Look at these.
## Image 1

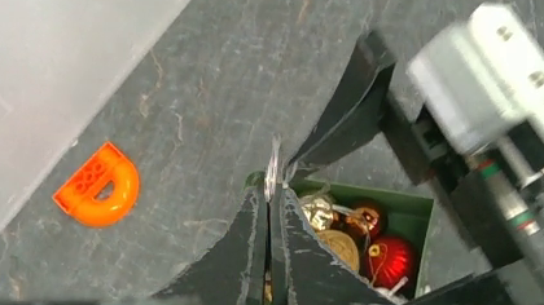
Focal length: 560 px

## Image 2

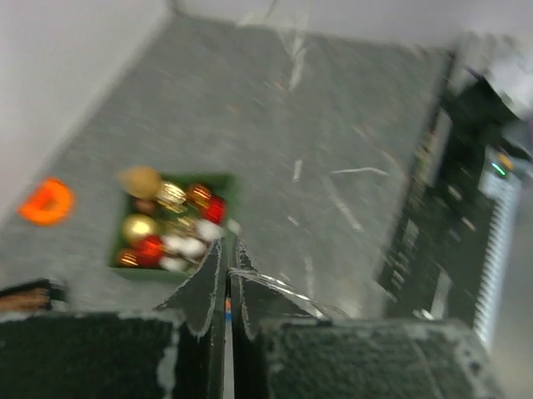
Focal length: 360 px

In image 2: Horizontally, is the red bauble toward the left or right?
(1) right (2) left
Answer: 2
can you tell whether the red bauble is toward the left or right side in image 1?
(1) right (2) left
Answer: 1
